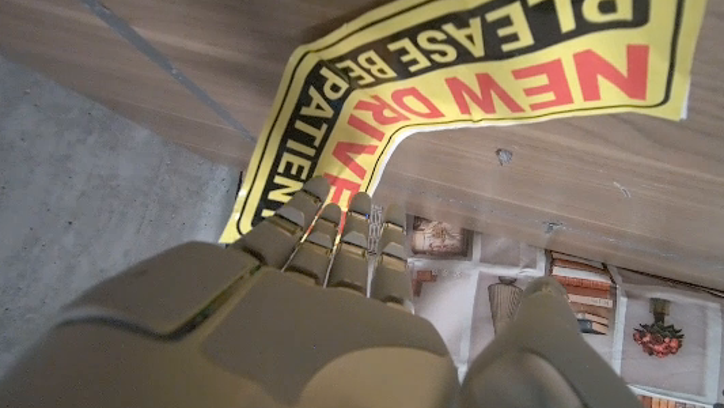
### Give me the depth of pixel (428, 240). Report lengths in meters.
Maybe 0.691 meters.

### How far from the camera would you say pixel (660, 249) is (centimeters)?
Estimated at 37.9 centimeters.

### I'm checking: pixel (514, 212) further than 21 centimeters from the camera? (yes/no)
yes

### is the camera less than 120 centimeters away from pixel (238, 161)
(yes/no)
yes

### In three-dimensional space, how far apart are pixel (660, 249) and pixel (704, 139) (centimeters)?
About 35.1 centimeters, straight-line.

